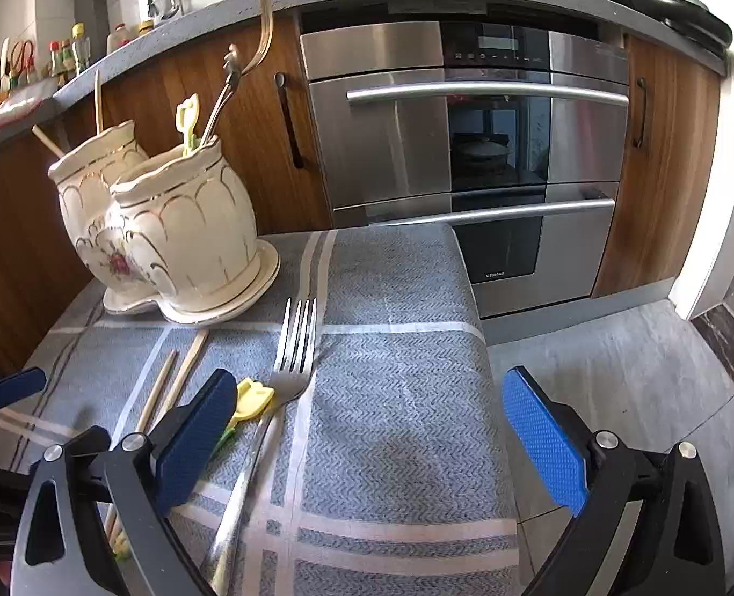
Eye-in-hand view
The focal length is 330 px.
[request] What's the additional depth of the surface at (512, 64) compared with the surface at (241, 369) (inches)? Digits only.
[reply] 7.6
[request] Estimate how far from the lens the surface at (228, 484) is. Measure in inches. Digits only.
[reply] 5.1
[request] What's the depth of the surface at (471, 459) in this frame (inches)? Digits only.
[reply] 5.0
